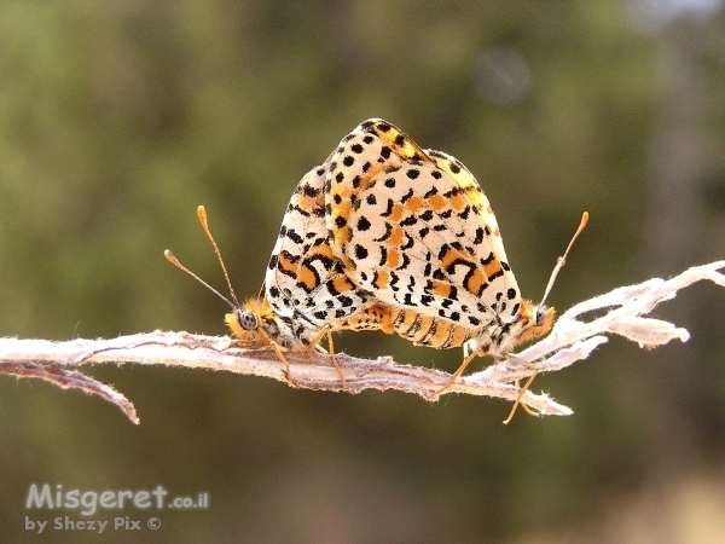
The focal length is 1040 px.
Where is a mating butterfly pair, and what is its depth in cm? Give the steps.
Pixel: (388, 256)
Edge pixels: (167, 253), (562, 260)
Apparent size = √((562 − 167)² + (260 − 253)²) = 395 px
Real size ≈ 3.2 cm
Distance = focal length × real size ÷ apparent size = 1040 × 3.2 ÷ 395 = 8.4 cm
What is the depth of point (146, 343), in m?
0.072
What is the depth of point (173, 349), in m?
0.072
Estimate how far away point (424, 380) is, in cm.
7.8
